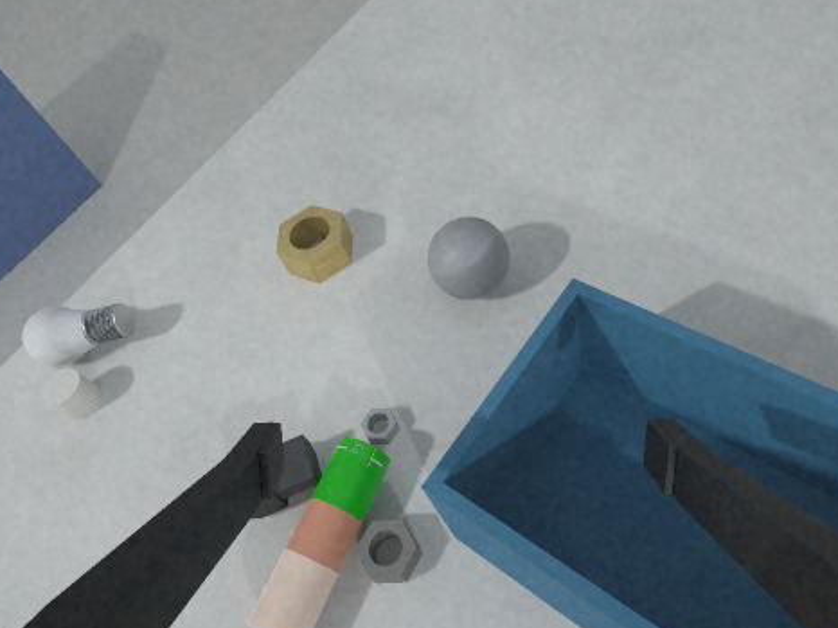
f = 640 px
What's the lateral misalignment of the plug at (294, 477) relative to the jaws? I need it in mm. left by 59 mm
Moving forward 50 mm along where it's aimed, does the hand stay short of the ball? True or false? true
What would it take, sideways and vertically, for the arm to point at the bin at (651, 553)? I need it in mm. right by 65 mm / down by 55 mm
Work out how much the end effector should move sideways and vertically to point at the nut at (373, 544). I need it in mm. left by 29 mm / down by 63 mm
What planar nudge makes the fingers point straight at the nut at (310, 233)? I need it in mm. left by 67 mm / up by 32 mm
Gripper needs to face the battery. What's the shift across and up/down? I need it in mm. left by 46 mm / down by 57 mm
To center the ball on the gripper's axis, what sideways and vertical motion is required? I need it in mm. right by 8 mm / up by 30 mm
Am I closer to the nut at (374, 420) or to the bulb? the nut
